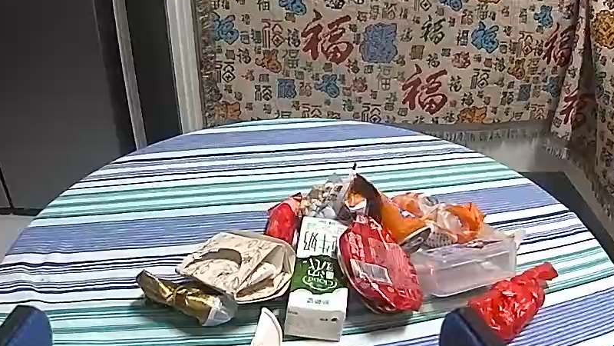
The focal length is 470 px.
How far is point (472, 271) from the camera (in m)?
0.378
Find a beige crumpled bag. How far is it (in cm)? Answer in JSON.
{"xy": [237, 269], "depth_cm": 38.3}
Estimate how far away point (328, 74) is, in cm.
111.1
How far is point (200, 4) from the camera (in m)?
1.073
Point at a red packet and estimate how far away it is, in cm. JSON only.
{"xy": [379, 265], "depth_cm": 36.9}
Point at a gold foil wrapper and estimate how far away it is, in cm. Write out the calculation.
Pixel: (187, 300)
Edges: (137, 278), (232, 318)
Apparent size = √((232 - 137)² + (318 - 278)²) = 103 px
Physical size ≈ 8.8 cm
Distance = focal length · physical size / apparent size = 470 · 8.8 / 103 = 40.2 cm
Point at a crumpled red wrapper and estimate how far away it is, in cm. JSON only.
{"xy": [513, 304], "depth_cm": 33.6}
